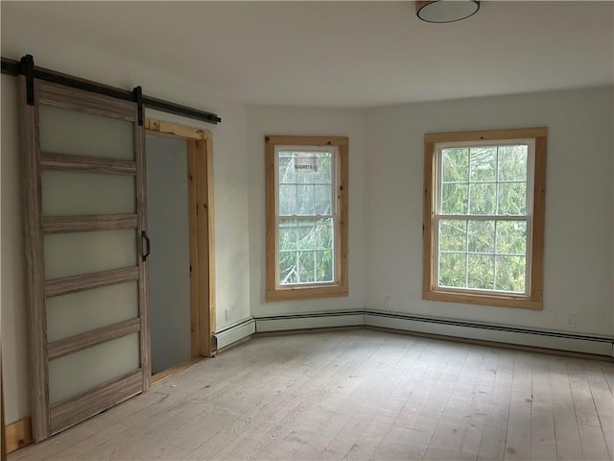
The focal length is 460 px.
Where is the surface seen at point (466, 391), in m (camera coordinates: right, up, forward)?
(1.19, -1.20, 3.42)

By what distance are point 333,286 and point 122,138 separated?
2.74 m

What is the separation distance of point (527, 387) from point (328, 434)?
1.70m

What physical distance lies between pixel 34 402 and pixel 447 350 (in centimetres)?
342

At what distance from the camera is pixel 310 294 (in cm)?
496

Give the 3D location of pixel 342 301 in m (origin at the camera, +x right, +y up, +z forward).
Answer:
(0.39, -0.79, 5.10)

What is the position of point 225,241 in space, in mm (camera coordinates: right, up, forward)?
(-789, -107, 4453)

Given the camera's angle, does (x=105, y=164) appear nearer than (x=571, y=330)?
Yes

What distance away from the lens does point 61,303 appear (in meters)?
2.83

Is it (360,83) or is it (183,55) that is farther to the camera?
(360,83)

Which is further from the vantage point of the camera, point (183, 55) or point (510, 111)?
point (510, 111)

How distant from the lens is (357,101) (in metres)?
4.62

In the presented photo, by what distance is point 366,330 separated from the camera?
199 inches

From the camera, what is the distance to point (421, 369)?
388cm

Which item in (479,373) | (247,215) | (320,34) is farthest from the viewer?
(247,215)

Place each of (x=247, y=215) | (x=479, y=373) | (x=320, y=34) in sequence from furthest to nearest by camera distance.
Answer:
(x=247, y=215), (x=479, y=373), (x=320, y=34)

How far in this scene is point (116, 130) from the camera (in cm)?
317

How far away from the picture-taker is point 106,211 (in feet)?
10.2

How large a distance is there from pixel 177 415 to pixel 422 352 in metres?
2.32

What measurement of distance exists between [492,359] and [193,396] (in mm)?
2618

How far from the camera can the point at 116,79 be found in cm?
321

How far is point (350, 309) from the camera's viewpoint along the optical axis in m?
5.13

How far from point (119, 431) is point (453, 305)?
3.31 metres
